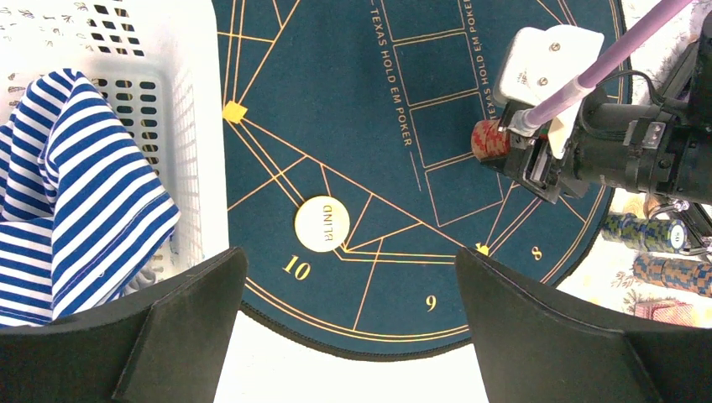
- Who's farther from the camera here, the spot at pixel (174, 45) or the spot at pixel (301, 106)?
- The spot at pixel (301, 106)
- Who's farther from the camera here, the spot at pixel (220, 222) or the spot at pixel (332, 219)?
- The spot at pixel (332, 219)
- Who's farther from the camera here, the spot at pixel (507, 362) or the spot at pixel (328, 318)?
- The spot at pixel (328, 318)
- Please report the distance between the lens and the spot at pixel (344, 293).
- 342mm
